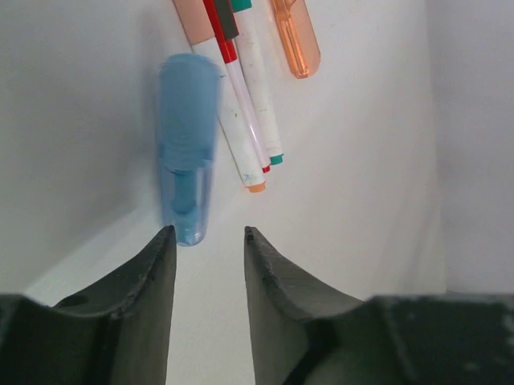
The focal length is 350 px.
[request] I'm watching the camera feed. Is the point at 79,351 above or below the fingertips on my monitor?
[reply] below
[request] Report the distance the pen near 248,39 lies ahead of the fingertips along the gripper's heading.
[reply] 108 millimetres
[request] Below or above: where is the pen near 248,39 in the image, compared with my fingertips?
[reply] above
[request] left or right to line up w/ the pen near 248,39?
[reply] right
